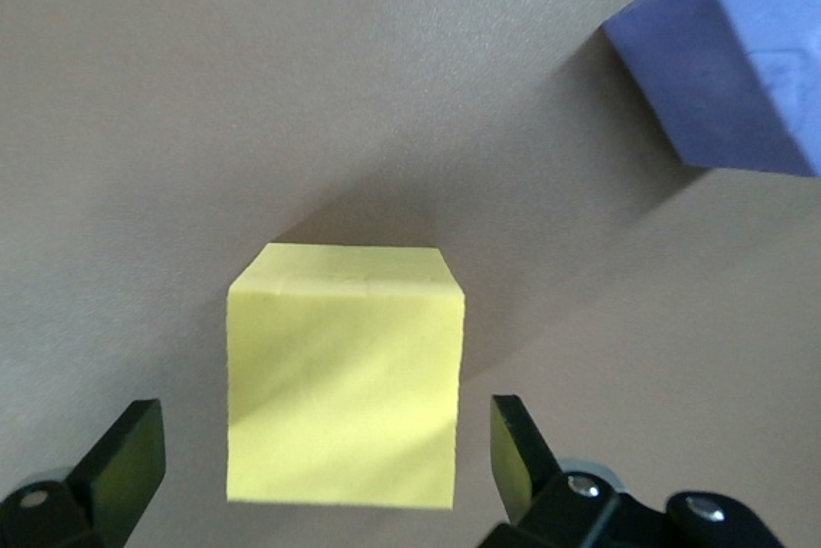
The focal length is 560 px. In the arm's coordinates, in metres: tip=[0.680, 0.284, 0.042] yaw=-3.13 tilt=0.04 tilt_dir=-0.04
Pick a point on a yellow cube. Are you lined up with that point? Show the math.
Yellow cube: at (344, 376)
Going straight down, the gripper lands at: (327, 407)
Gap right in the picture ≈ 0.006 m
Gap up in the picture ≈ 0.016 m
Picture right, in the arm's axes = (cos(yaw), sin(yaw)) = (cos(-3.13), sin(-3.13)) = (-1.000, -0.012)
Picture up, in the arm's axes = (-sin(yaw), cos(yaw)) = (0.012, -1.000)
Move = gap right × picture right + gap up × picture up = 0.006 × (-1.000, -0.012) + 0.016 × (0.012, -1.000) = (-0.006, -0.016) m
New position = tip + move = (0.680, 0.284) + (-0.006, -0.016) = (0.674, 0.268) m
Length of the move = √((-0.006)² + (-0.016)²) = 0.017 m
Lined up (within 0.02 m)? 0.017 < 0.02, so yes
